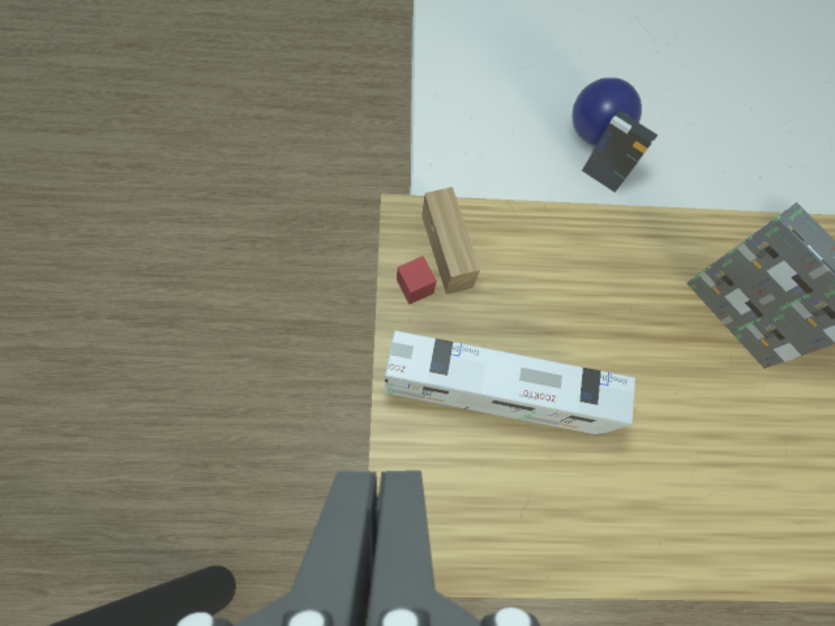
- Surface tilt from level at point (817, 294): 90 deg
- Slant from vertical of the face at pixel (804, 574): 90 deg
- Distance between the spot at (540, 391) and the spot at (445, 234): 14.0 cm
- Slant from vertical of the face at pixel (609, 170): 0 deg
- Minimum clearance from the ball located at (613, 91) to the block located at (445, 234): 12.8 cm
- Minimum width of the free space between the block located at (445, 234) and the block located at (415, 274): 0.9 cm
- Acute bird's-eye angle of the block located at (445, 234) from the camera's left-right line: 74 deg
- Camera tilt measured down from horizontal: 72 deg
